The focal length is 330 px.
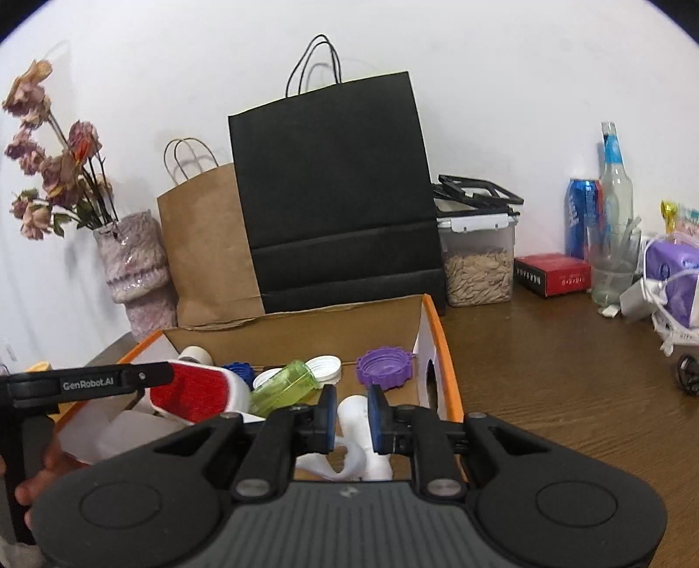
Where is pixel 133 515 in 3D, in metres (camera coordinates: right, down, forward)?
(-0.038, 0.035, 0.039)

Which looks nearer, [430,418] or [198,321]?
[430,418]

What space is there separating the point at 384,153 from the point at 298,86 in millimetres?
223

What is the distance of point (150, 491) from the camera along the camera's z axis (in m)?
0.047

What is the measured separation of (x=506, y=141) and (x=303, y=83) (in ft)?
1.111

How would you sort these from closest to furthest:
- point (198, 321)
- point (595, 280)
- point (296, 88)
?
point (595, 280)
point (296, 88)
point (198, 321)

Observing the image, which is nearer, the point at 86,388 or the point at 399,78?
the point at 86,388

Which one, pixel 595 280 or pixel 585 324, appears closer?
pixel 585 324

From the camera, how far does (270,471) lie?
0.203 feet

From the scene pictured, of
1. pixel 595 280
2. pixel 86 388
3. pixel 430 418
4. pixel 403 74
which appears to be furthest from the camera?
pixel 595 280

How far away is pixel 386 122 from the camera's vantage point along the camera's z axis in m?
0.345

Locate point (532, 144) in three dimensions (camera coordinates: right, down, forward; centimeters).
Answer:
(29.5, -27.6, 41.4)

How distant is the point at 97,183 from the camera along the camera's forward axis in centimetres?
43.3

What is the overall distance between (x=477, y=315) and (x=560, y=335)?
118mm

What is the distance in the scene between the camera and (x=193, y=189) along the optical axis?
468 millimetres

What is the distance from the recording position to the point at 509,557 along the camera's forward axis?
0.035 meters

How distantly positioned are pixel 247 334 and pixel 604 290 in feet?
1.531

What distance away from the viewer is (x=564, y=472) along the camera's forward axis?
5.3 cm

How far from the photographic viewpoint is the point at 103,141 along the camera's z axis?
49.0 centimetres

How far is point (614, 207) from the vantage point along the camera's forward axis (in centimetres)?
37.6

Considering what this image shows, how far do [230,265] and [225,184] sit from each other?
0.129 m

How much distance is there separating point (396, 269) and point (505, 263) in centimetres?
15.2

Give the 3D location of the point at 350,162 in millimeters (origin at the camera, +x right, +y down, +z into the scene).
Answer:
(0, -189, 372)
